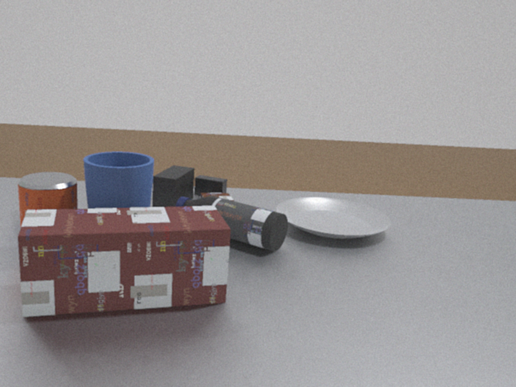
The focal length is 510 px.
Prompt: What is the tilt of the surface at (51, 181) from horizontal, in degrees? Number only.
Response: 0

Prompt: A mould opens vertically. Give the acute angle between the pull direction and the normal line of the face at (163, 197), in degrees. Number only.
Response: 90

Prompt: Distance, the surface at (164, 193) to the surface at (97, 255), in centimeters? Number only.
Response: 36

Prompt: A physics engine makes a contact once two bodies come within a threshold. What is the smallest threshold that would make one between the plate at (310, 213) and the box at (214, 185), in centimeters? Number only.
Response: 13

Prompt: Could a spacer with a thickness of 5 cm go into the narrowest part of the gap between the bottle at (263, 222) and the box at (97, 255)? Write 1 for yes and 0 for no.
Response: 1

